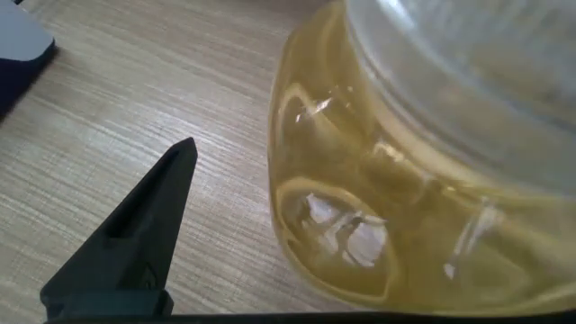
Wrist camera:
Estimate the distance from the camera to point x=427, y=111. 19.8 centimetres
camera to point x=37, y=309 distance pls 15.7 centimetres
distance camera point x=351, y=110 19.5 centimetres
Distance of point x=382, y=121 from camera < 30 centimetres? (Y/N) Y
What is the distance between the camera and point x=535, y=103? 20.0 centimetres
